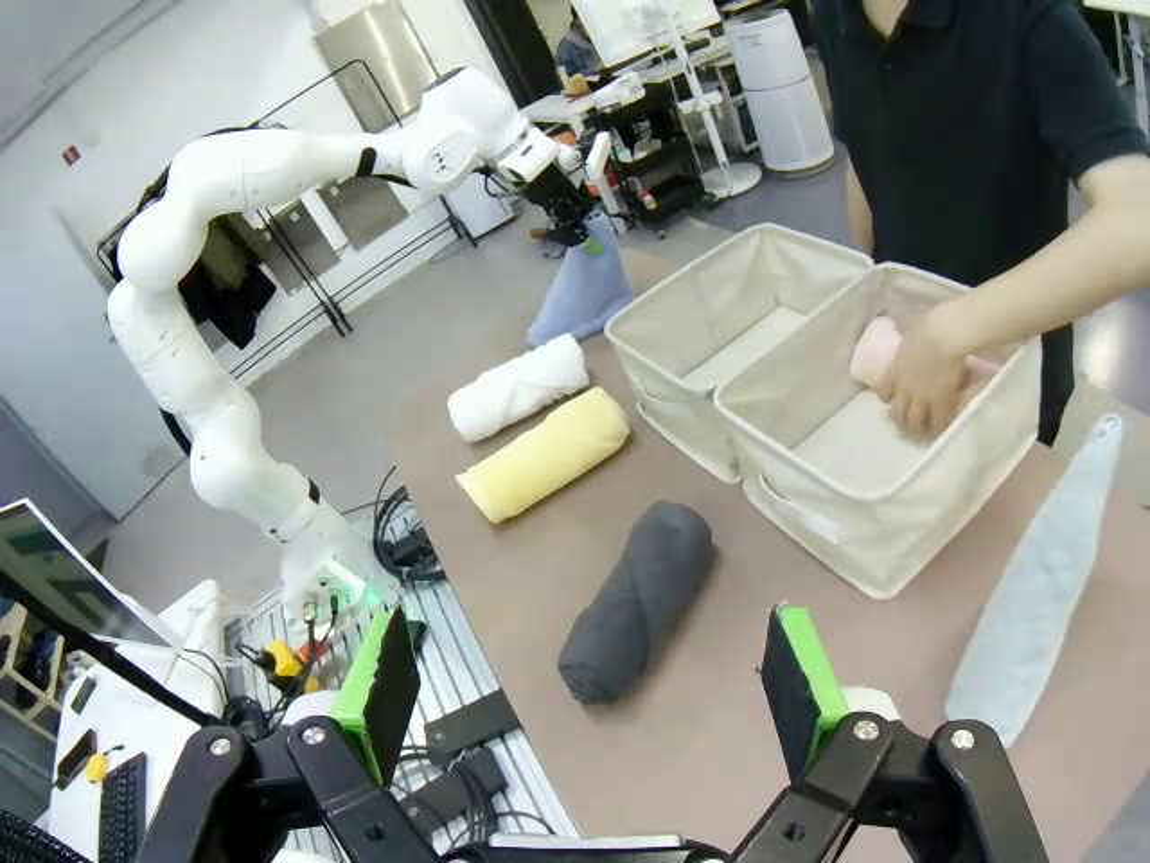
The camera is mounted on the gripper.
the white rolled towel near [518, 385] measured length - 8.3 in
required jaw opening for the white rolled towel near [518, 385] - 3.3 in
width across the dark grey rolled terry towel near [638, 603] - 3.2 in
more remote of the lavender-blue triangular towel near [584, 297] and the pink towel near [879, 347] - the lavender-blue triangular towel
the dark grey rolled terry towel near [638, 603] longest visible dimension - 8.3 in
